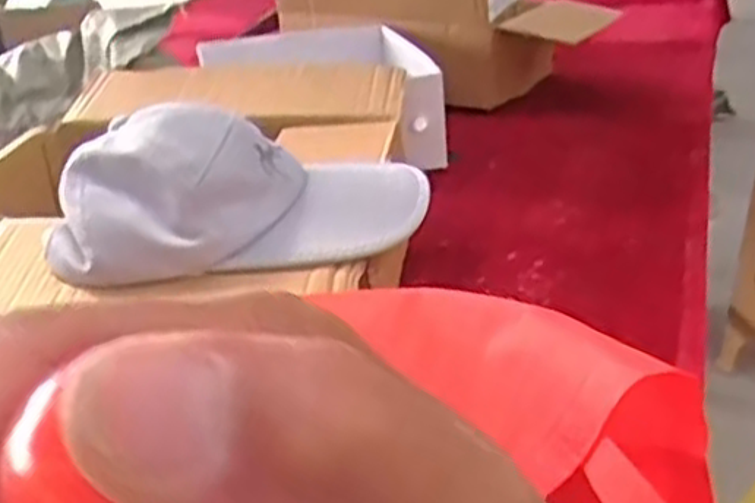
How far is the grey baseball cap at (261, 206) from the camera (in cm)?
70.8
